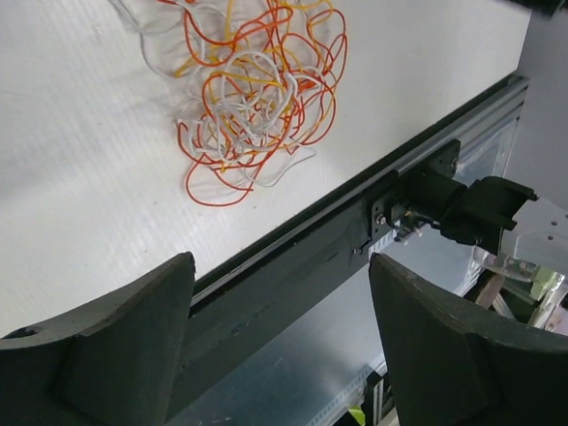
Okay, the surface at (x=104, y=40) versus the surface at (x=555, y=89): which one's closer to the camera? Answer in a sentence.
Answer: The surface at (x=104, y=40) is closer to the camera.
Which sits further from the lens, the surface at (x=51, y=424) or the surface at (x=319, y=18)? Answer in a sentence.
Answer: The surface at (x=319, y=18) is more distant.
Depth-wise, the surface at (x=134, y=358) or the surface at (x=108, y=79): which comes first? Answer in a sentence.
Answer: The surface at (x=134, y=358) is nearer the lens.
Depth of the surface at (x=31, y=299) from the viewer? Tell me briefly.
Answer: Approximately 10.7 in.
